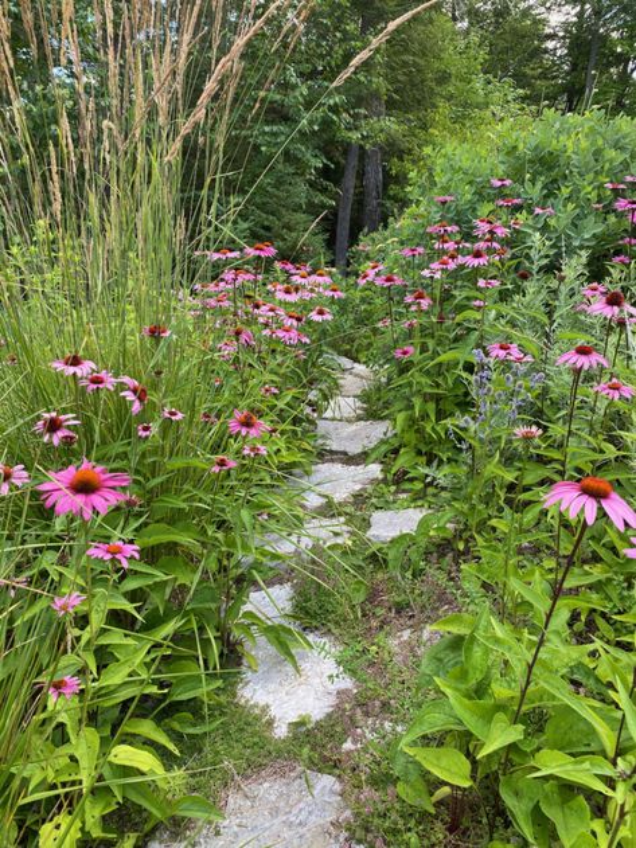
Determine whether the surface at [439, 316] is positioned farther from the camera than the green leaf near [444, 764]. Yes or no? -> Yes
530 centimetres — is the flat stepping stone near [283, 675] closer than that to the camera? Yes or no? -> Yes
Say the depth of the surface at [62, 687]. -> 176.7 centimetres
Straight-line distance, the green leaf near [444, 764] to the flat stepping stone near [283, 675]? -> 73.7 centimetres
